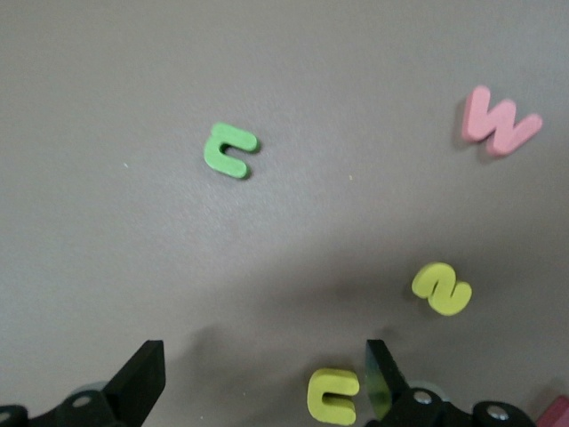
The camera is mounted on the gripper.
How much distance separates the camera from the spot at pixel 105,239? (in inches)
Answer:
I'd estimate 7.2 in.
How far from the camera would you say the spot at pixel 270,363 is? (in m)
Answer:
Depth: 0.175 m.
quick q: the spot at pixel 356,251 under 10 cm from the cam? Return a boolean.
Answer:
false
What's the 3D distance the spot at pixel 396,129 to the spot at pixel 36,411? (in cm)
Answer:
Roughly 24.0 cm in a straight line.
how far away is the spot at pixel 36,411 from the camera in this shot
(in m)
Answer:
0.183 m or so.
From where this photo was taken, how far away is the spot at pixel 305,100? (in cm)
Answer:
Estimated at 17.7 cm.
